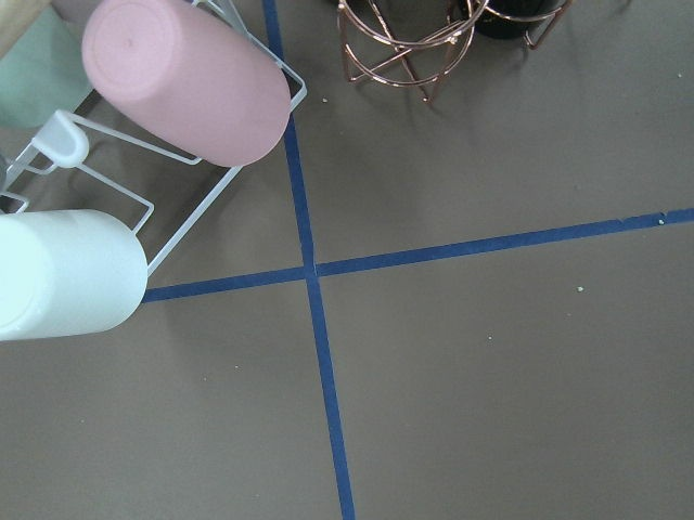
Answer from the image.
[request] Tell me the distance from the viewpoint to pixel (233,467).
(1) 5.2 cm
(2) 10.1 cm
(3) 38.4 cm
(4) 19.7 cm
[reply] (3)
[request] Tell me the distance from the viewpoint to pixel (545,101).
(1) 69.0 cm
(2) 37.5 cm
[reply] (2)
[request] Tell me the distance from the viewpoint to pixel (500,333).
(1) 21.4 cm
(2) 37.8 cm
[reply] (2)
[request] Tell me the distance from the viewpoint to pixel (491,119).
(1) 116.2 cm
(2) 37.7 cm
(3) 66.2 cm
[reply] (2)
[request] Tell me the distance from the viewpoint to pixel (150,472).
(1) 38.5 cm
(2) 25.7 cm
[reply] (1)
[request] Tell me the distance from the viewpoint to pixel (58,460).
(1) 12.2 cm
(2) 6.9 cm
(3) 38.7 cm
(4) 21.8 cm
[reply] (3)
[request] Range to pixel (492,139)?
(1) 24.4 cm
(2) 37.7 cm
[reply] (2)
